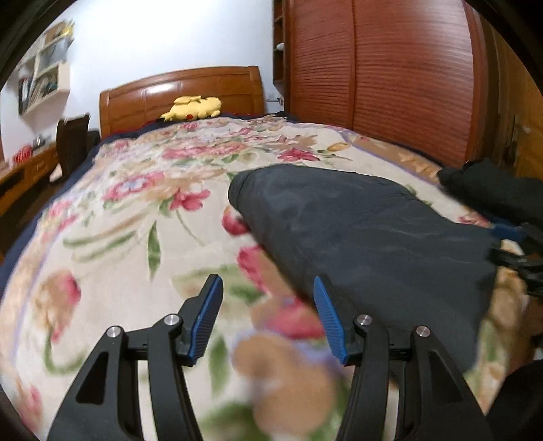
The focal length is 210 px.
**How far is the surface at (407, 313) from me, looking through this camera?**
12.0 cm.

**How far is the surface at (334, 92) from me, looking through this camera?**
101.6 cm.

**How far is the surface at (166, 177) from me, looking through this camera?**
53.4 cm.

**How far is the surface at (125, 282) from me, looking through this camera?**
23.0 cm.

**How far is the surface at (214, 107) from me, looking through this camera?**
134.0 cm.

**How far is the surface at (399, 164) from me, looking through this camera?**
54.4 cm.

